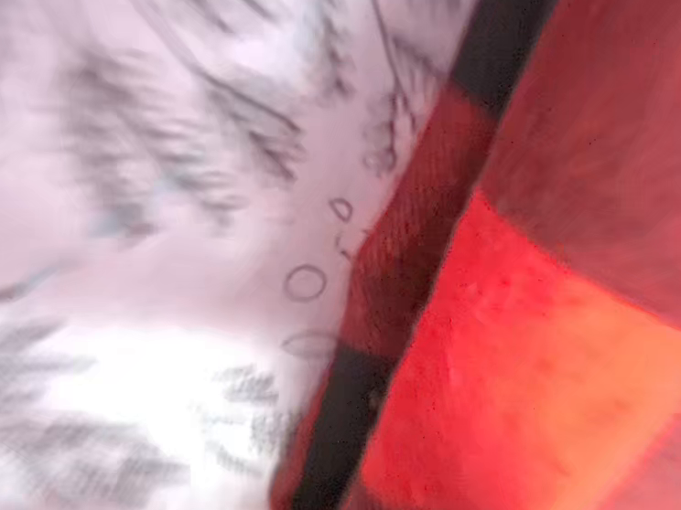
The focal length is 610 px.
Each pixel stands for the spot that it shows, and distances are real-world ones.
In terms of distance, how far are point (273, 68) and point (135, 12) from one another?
15 mm

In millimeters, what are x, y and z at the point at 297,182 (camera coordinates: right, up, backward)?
(-5, 8, -81)

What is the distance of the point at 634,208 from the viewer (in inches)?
2.52

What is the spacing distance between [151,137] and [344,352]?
0.041 metres

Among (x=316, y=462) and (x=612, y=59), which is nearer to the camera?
(x=612, y=59)

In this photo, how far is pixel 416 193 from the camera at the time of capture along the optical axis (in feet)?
0.287

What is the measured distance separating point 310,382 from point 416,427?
0.024 m

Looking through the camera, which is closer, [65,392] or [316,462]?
[65,392]

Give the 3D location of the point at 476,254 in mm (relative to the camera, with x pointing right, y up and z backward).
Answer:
(17, 0, -73)

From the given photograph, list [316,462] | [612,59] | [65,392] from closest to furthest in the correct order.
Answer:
[612,59]
[65,392]
[316,462]

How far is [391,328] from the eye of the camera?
0.309 feet

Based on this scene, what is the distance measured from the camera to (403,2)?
7.6 cm

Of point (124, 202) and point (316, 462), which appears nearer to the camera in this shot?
point (124, 202)

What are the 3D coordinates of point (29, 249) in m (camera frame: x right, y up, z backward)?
(-0.033, 0.000, -0.073)

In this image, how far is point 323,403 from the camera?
0.100m

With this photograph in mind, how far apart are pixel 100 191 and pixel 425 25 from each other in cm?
4.2

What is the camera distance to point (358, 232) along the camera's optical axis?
3.47 inches

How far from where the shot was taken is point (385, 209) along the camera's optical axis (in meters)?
0.088

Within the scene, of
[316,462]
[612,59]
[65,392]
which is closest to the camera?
[612,59]

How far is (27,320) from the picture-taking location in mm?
76

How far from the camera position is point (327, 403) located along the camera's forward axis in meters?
0.100

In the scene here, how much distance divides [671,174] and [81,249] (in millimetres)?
65

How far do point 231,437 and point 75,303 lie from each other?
32 mm
